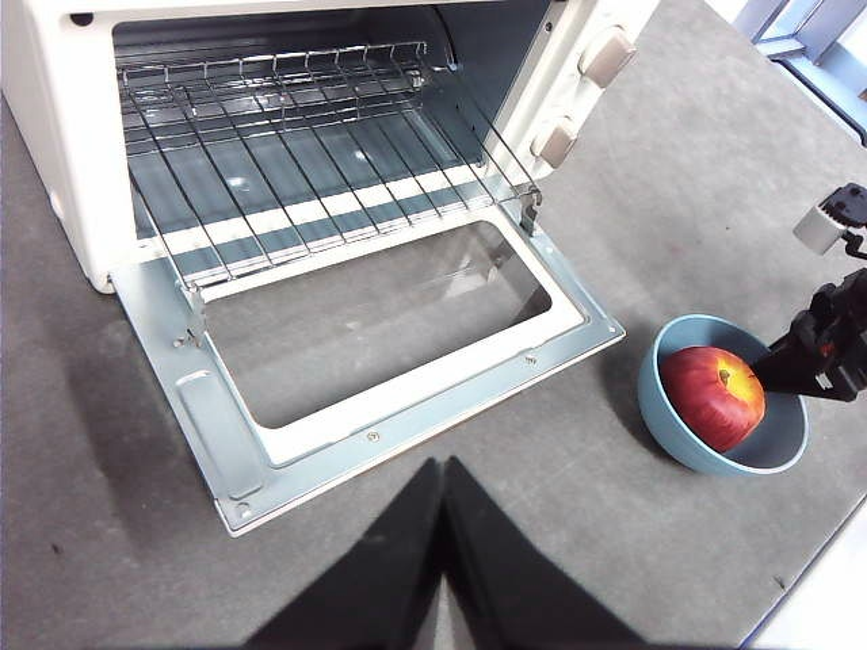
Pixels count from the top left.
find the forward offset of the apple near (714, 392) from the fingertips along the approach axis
Around 26.3 cm to go.
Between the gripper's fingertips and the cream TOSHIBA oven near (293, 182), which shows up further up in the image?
The cream TOSHIBA oven near (293, 182) is further up in the image.
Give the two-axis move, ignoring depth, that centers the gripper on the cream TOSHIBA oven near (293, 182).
That's 11.4 cm left and 1.0 cm up.
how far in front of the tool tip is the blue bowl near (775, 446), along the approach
About 26.8 cm along the axis.
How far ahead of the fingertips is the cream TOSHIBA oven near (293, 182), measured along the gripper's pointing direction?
About 36.5 cm along the axis.
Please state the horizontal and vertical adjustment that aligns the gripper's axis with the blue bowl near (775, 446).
Shift 22.9 cm right and 15.8 cm down.
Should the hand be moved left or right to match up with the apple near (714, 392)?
Right, judging by the image.
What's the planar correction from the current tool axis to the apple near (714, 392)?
Move the gripper 17.8 cm right and 11.3 cm down.
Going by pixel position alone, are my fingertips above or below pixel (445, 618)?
The fingertips appear above pixel (445, 618) in the image.
